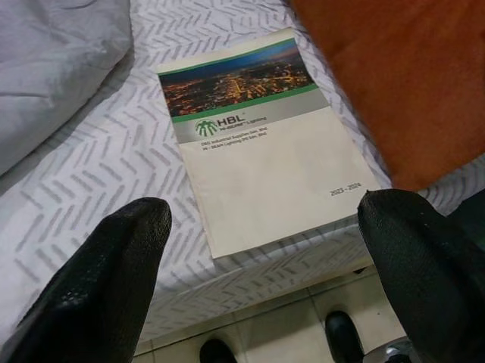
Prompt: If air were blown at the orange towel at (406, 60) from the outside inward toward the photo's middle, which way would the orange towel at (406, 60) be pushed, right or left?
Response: Left.

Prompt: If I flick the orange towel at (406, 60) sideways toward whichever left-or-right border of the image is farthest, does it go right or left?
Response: Left.

